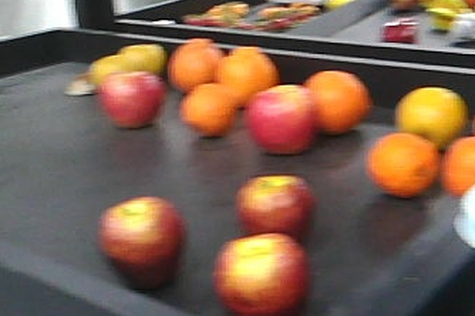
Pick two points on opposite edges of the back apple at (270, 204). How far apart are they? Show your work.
Real size ≈ 7.2 cm
Endpoints: (236, 201), (311, 208)
Apparent size = √((311 - 236)² + (208 - 201)²) = 75 px
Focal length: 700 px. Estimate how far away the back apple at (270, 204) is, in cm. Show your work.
Depth = focal length · real size / apparent size = 700 · 7.2 / 75 = 67.2 cm
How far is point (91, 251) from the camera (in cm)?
73.7
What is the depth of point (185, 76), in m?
1.231
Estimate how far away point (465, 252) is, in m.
0.548
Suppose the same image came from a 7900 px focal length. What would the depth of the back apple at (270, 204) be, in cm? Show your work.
Depth = focal length · real size / apparent size = 7900 · 7.2 / 75 = 758.4 cm
